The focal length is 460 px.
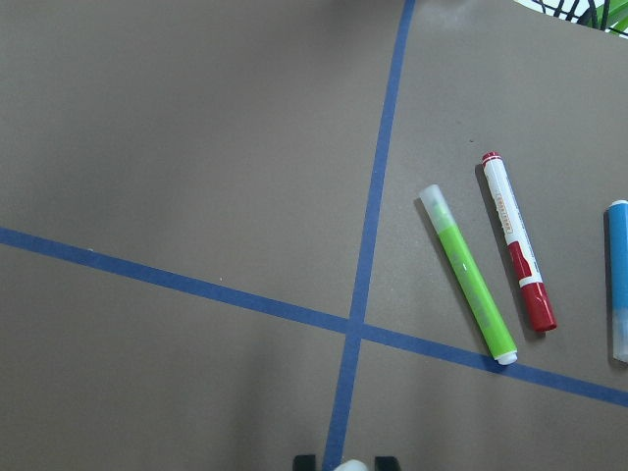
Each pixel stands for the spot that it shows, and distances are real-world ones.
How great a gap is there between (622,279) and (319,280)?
22.3 centimetres

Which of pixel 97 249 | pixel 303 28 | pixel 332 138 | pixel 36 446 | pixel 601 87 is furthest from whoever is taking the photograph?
pixel 601 87

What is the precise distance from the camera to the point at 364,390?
27.1 centimetres

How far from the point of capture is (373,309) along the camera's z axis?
0.970 ft

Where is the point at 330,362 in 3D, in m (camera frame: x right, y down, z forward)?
(0.010, 0.076, 0.275)

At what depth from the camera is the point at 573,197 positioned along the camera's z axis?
368mm

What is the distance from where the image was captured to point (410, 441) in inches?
10.32

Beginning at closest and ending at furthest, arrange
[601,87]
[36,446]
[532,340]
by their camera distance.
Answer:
[36,446] → [532,340] → [601,87]

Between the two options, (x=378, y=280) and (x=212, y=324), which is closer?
(x=212, y=324)

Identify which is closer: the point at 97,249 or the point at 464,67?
the point at 97,249

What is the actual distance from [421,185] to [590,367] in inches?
6.63

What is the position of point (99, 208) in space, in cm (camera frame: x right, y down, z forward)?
(-13.9, -1.9, 29.6)

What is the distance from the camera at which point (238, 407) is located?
0.837 ft

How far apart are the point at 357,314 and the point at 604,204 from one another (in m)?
0.24

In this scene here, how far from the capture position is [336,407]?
0.26 meters

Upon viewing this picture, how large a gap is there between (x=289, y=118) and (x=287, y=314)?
159 mm

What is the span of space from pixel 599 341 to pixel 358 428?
0.597 ft

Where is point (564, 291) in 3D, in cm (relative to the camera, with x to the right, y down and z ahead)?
(18.0, 3.9, 32.6)

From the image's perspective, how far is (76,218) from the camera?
0.29m

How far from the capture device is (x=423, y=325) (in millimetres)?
296

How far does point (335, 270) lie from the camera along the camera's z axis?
0.997 ft

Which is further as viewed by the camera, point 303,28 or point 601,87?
point 601,87

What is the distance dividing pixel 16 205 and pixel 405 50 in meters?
0.34
